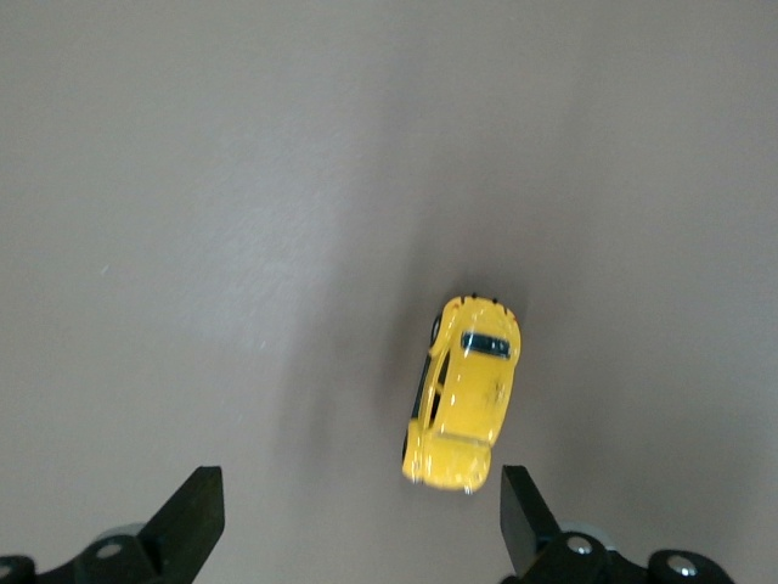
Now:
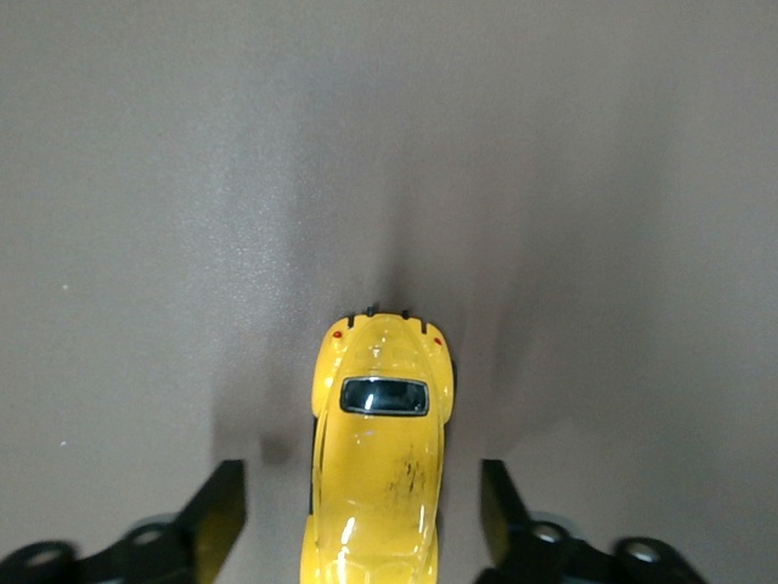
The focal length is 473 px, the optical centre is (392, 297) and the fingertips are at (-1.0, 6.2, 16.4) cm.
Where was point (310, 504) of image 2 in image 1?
[417, 398]
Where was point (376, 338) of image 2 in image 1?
[479, 311]
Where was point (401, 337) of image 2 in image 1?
[493, 313]
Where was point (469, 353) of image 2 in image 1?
[531, 328]
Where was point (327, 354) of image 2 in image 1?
[449, 316]
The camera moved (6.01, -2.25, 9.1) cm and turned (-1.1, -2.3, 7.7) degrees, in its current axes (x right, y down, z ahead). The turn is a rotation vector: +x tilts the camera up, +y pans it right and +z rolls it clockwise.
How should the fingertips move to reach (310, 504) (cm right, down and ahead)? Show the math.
Match in image 1: (417, 398)
Lens distortion: small
Without the rotation = (417, 398) rotated by (1.1, 2.3, -7.7) degrees = (449, 383)
Disparity in x = 449 − 310 = 139 px
Pixels from centre = 449 − 392 = 57 px
Depth = (focal length × move right − pixels from centre × move ahead) ÷ disparity = (473 × 6.01 − 57 × 9.1) ÷ 139 = (2842.73 − 518.7) ÷ 139 = 2324.03 ÷ 139 = 16.7 cm
Right of the camera = (x − centre x) × depth ÷ focal length = (310 − 392) × 16.7 ÷ 473 = -2.9 cm
Down from the camera = (y − centre y) × depth ÷ focal length = (504 − 297) × 16.7 ÷ 473 = 7.3 cm
From the fingertips = (right, down, depth) − fingertips = (-2.9, 7.3, 16.7) − (-1.0, 6.2, 16.4) = (-1.9, 1.1, 0.3) cm
Between the fingers? maybe
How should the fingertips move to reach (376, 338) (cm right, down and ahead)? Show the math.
Match in image 1: (479, 311)
Lens distortion: small
Without the rotation = (479, 311) rotated by (1.1, 2.3, -7.7) degrees = (499, 289)
Disparity in x = 499 − 376 = 123 px
Pixels from centre = 499 − 392 = 107 px
Depth = (focal length × move right − pixels from centre × move ahead) ÷ disparity = (473 × 6.01 − 107 × 9.1) ÷ 123 = (2842.73 − 973.7) ÷ 123 = 1869.03 ÷ 123 = 15.2 cm
Right of the camera = (x − centre x) × depth ÷ focal length = (376 − 392) × 15.2 ÷ 473 = -0.5 cm
Down from the camera = (y − centre y) × depth ÷ focal length = (338 − 297) × 15.2 ÷ 473 = 1.3 cm
From the fingertips = (right, down, depth) − fingertips = (-0.5, 1.3, 15.2) − (-1.0, 6.2, 16.4) = (0.5, -4.9, -1.2) cm
Between the fingers? no
